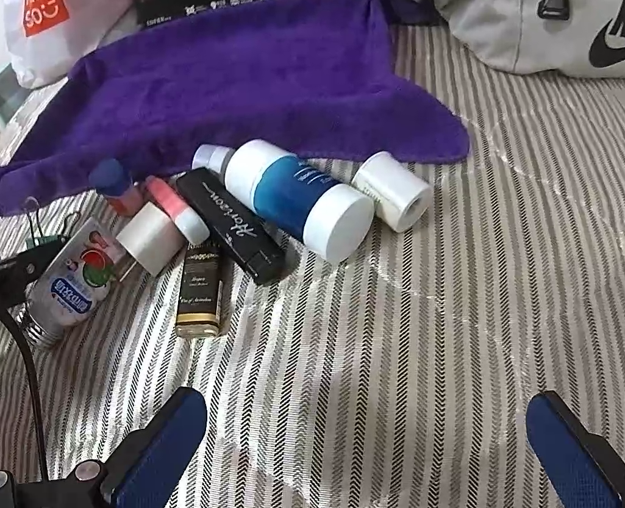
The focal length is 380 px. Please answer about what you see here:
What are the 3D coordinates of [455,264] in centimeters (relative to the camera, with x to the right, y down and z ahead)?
(6.9, 0.5, 17.2)

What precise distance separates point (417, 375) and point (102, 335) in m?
0.168

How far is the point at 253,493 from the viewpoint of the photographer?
0.433 feet

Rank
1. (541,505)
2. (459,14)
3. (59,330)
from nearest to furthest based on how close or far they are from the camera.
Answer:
(541,505) → (59,330) → (459,14)

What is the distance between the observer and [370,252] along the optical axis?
0.603 ft

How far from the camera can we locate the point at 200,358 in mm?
168

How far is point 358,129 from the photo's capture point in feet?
0.659

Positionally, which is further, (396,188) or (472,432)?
(396,188)

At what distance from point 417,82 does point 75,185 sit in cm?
27.4

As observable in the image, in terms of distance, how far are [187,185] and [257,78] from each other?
13.4 centimetres

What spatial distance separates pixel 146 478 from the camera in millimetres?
70

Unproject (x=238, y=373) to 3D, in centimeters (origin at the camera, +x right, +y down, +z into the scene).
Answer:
(-3.4, 5.3, 16.0)

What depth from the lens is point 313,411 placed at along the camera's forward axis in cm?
14.6

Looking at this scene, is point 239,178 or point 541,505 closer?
point 541,505

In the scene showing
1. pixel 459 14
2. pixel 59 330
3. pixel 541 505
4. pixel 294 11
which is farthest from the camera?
pixel 294 11

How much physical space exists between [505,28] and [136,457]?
0.322 metres

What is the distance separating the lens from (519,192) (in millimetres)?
190

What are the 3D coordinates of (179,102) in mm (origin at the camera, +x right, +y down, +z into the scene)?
(-115, -127, 285)

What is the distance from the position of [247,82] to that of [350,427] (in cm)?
26.2

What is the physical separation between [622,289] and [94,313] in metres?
0.299

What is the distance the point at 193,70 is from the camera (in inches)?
12.29

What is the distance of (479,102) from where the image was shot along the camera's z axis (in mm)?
239

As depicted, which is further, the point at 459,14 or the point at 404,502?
the point at 459,14
